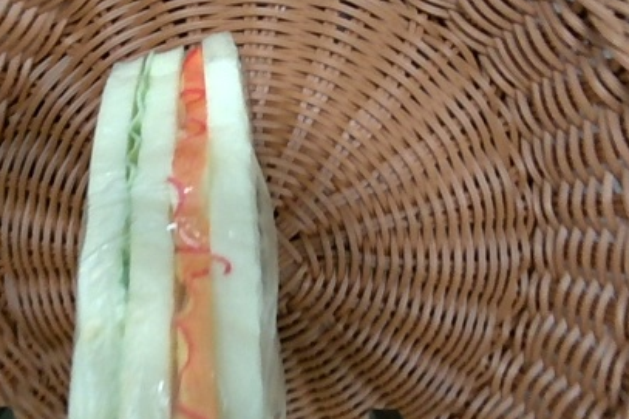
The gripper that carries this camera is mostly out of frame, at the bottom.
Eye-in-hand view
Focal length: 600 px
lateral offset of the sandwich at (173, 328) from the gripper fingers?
0.005 m left

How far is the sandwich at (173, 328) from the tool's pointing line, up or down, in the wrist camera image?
0.028 m up

